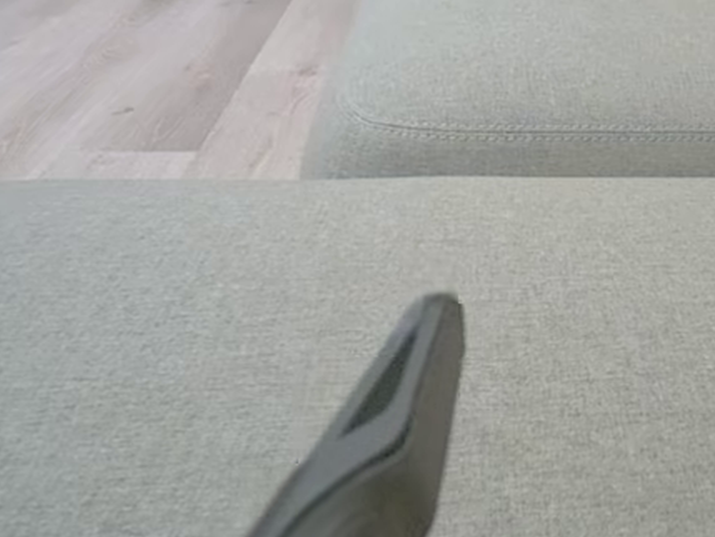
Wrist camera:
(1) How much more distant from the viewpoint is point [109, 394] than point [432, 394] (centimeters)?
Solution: ~20.0 cm
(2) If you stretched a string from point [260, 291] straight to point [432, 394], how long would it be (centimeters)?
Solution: ~24.4 cm
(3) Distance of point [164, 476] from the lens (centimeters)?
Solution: ~25.6 cm
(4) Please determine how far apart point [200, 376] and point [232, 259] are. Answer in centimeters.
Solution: ~7.6 cm
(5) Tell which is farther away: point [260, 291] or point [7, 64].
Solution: Point [7, 64]
